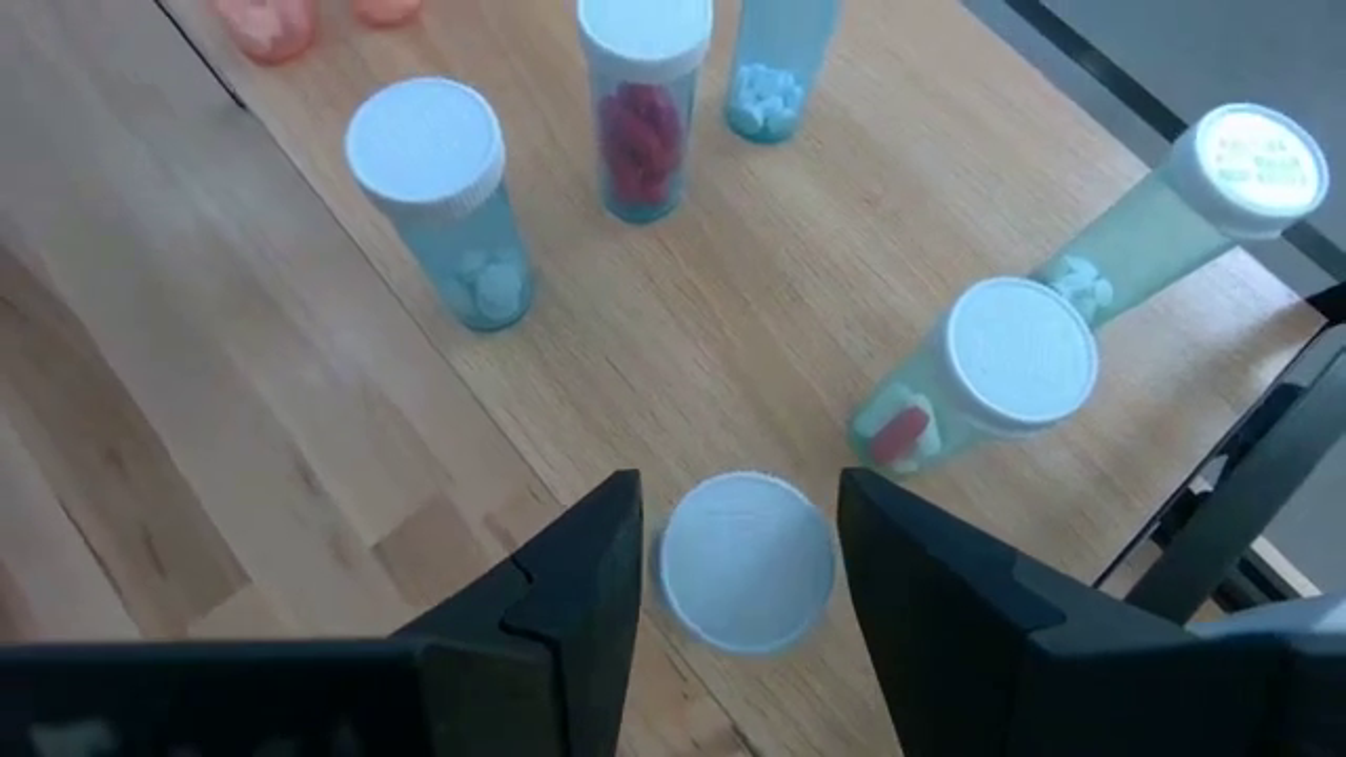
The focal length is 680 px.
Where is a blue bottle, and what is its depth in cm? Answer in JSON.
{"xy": [779, 41], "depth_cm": 16.7}
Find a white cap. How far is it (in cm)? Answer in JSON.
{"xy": [423, 133], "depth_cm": 11.7}
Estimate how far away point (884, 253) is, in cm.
18.8
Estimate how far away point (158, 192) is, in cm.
33.4
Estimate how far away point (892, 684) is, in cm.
8.6
